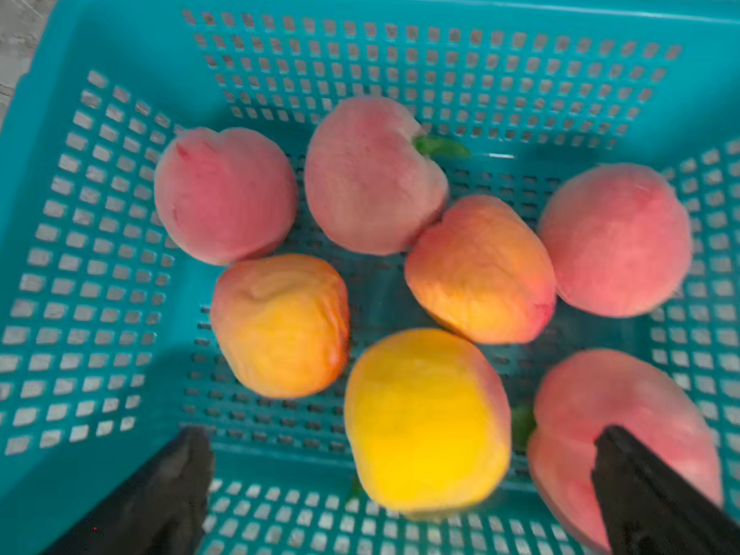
In a mirror-image copy of the picture, is the pink-red peach near (225, 187) farther left than the orange-yellow peach near (478, 262)?
No

To have a horizontal scan of the image reach the pink peach near (374, 185) before the pink-red peach near (225, 187), should it begin at the left or right edge?
Right

